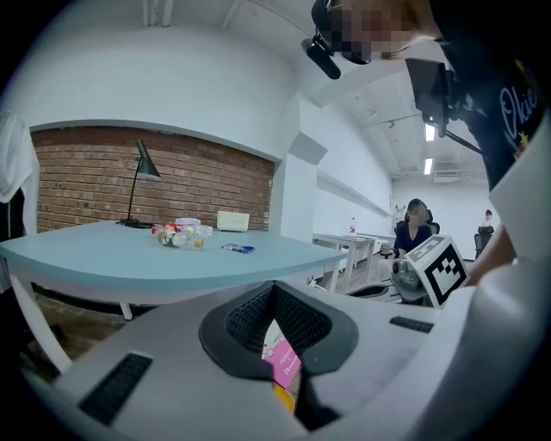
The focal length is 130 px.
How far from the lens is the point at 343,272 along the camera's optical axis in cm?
208.0

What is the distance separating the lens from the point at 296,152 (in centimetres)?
109.5

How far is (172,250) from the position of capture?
306 millimetres

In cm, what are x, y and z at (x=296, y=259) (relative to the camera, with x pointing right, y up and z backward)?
(7.0, -13.0, -38.3)

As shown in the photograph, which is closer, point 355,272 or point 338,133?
point 338,133

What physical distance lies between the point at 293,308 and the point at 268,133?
4.010ft

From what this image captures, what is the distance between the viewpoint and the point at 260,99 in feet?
3.085

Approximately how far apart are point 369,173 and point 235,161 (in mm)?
2871

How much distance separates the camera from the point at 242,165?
103.8 cm

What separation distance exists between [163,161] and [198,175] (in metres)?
0.277

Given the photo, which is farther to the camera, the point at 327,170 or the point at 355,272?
the point at 355,272

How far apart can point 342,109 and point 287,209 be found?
2358 mm

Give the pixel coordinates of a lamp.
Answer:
[141, 168]

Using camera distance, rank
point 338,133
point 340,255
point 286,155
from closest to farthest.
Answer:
point 340,255 < point 286,155 < point 338,133

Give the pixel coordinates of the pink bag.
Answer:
(283, 365)

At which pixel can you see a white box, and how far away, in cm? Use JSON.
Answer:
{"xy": [232, 221], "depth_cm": 80.3}

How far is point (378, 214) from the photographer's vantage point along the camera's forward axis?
323.5cm

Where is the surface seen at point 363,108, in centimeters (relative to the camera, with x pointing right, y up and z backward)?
(167.3, 201.4, -169.5)

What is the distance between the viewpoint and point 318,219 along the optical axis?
161.5cm

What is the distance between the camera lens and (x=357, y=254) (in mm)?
2558
